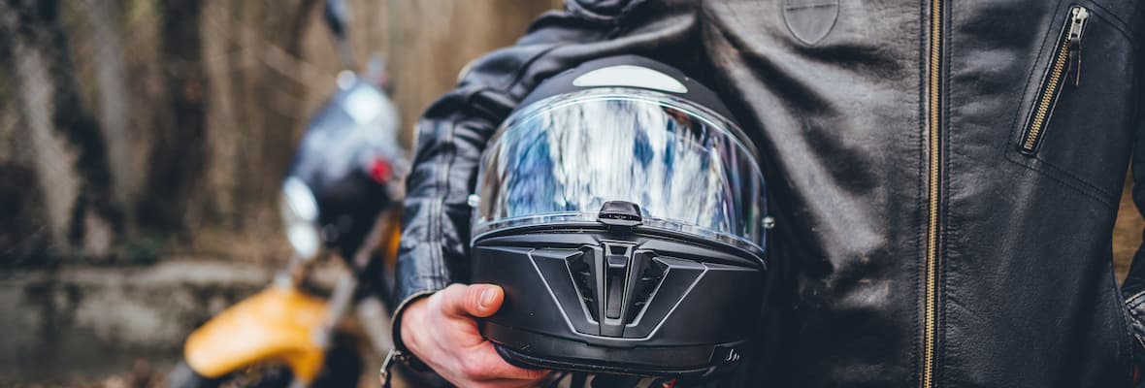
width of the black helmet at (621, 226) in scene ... 252 millimeters
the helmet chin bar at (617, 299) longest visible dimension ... 236 millimeters
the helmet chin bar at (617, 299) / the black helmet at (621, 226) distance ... 60 millimeters
